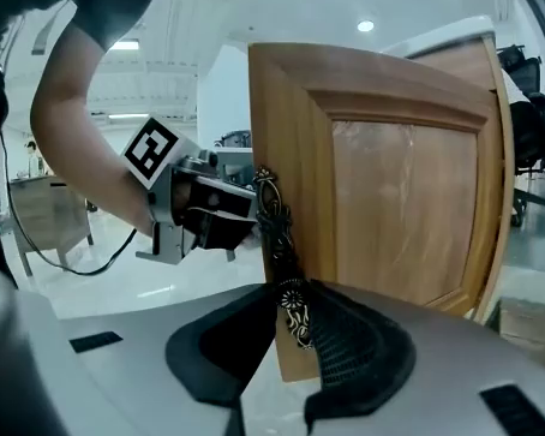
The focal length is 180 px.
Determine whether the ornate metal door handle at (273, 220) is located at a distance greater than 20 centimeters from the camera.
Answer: no
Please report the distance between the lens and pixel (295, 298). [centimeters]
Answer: 11.0 centimeters
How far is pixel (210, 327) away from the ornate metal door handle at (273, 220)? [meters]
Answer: 0.065 meters
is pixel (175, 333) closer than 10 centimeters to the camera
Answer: yes
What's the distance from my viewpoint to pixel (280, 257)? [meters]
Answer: 0.111 meters
